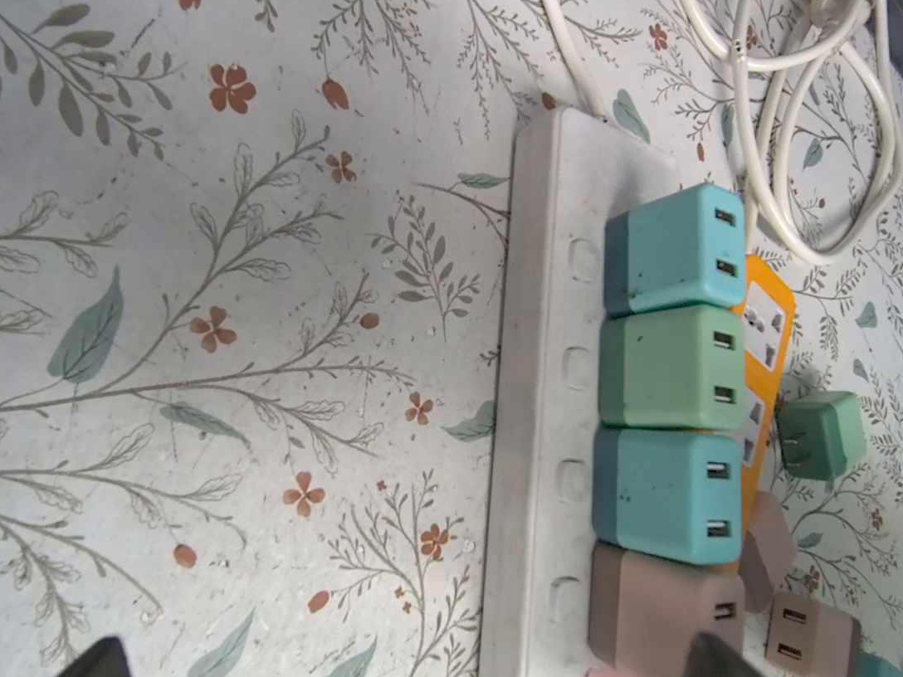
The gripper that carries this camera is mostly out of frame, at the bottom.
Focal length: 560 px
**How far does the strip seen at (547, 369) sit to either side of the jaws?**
5.6 cm right

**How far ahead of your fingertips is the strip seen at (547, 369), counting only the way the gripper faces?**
12.7 cm

